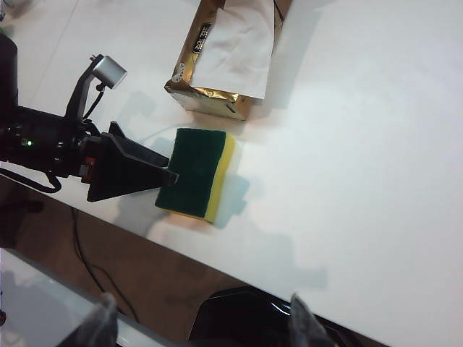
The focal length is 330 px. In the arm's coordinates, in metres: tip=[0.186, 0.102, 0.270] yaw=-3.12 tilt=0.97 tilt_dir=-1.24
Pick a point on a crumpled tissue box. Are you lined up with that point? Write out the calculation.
Crumpled tissue box: at (223, 61)
Where the gripper would land if it went straight down: (337, 299)
Error right in the image ≈ -0.092 m
Error up in the image ≈ 0.248 m
Image right, in the arm's axes = (cos(yaw), sin(yaw)) = (cos(-3.12), sin(-3.12)) = (-1.000, -0.022)
Image up, in the arm's axes = (-sin(yaw), cos(yaw)) = (0.022, -1.000)
Move = error right × image right + error up × image up = -0.092 × (-1.000, -0.022) + 0.248 × (0.022, -1.000) = (0.097, -0.246) m
Goal = tip + move = (0.186, 0.102) + (0.097, -0.246) = (0.283, -0.144) m
Distance to move = √(0.097² + (-0.246)²) = 0.264 m
Lined up (within 0.02 m)? 0.264 ≥ 0.02, so no
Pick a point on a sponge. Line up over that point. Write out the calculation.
Sponge: at (194, 173)
Where the gripper would land if it went straight down: (337, 299)
Error right in the image ≈ -0.144 m
Error up in the image ≈ 0.133 m
Image right, in the arm's axes = (cos(yaw), sin(yaw)) = (cos(-3.12), sin(-3.12)) = (-1.000, -0.022)
Image up, in the arm's axes = (-sin(yaw), cos(yaw)) = (0.022, -1.000)
Move = error right × image right + error up × image up = -0.144 × (-1.000, -0.022) + 0.133 × (0.022, -1.000) = (0.147, -0.130) m
Goal = tip + move = (0.186, 0.102) + (0.147, -0.130) = (0.333, -0.028) m
Distance to move = √(0.147² + (-0.130)²) = 0.196 m
Lined up already (within 0.02 m)? 0.196 ≥ 0.02, so no
